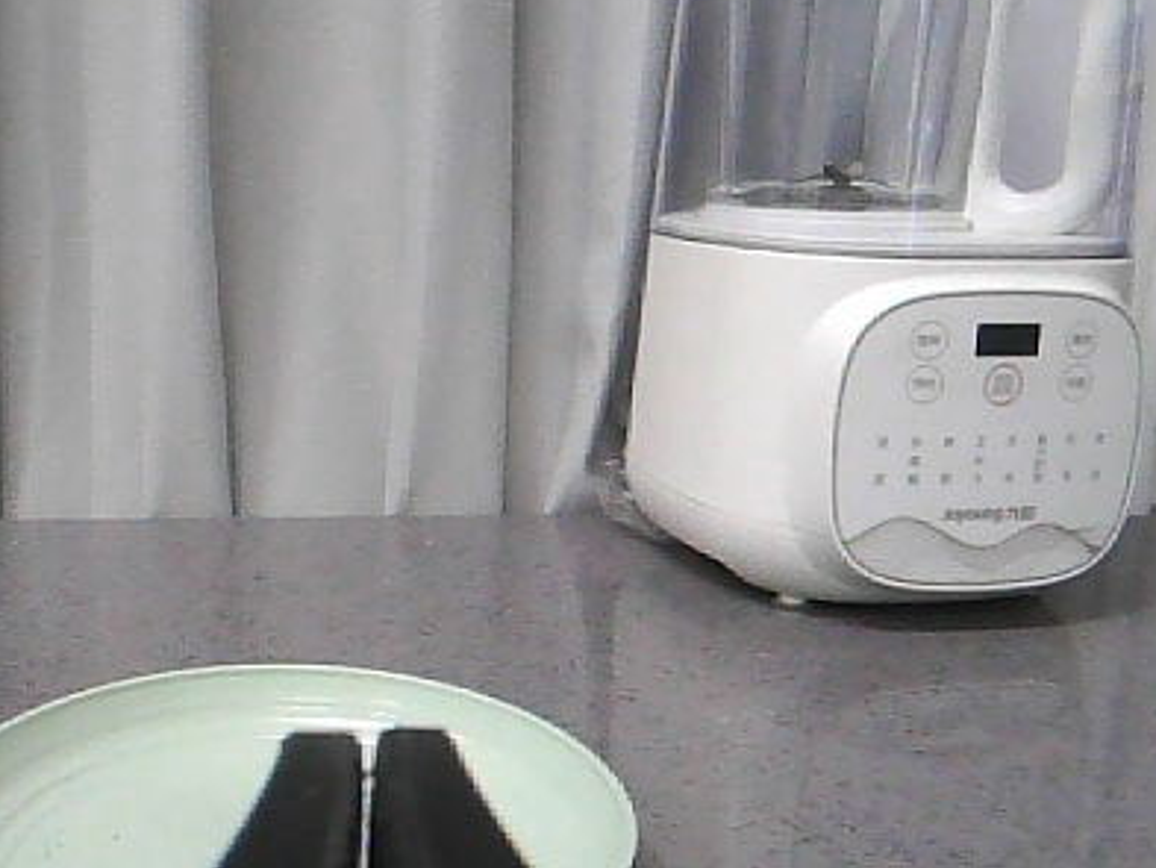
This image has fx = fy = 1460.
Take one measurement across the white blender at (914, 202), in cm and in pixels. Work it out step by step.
True span ~ 22.8 cm
Edges: (661, 189), (1128, 214)
Span in the image = sqrt((1128 - 661)**2 + (214 - 189)**2) = 468 px
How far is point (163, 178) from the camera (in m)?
0.766
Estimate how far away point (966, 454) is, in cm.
64.3
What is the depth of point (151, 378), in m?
0.797
